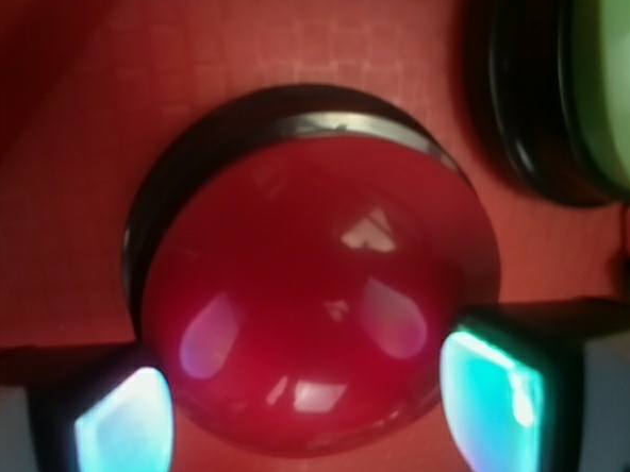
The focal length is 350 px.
est. distance the surface at <627, 161> to the surface at <113, 98>: 107 mm
nearest to cam (the surface at <235, 84>|the surface at <201, 436>): The surface at <235, 84>
the surface at <310, 60> distance from viewpoint: 77 mm
distance camera to the surface at <109, 82>: 69 mm
depth of the surface at <627, 161>: 67 mm
viewer distance to the surface at <113, 98>: 70 mm
the surface at <168, 142> z-depth: 75 mm
